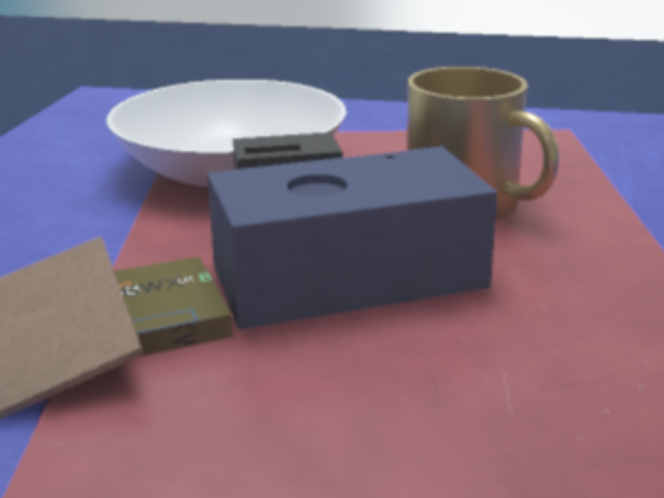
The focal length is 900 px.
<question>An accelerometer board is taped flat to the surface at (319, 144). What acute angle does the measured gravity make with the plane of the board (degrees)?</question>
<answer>89</answer>
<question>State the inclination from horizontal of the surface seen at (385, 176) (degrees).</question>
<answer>0</answer>
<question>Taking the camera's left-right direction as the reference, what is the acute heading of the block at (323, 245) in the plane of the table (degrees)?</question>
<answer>17</answer>
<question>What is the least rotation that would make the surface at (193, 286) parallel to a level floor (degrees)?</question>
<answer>0</answer>
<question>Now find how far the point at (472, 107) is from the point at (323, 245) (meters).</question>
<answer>0.155</answer>
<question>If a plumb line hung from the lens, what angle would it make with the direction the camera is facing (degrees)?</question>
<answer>64</answer>
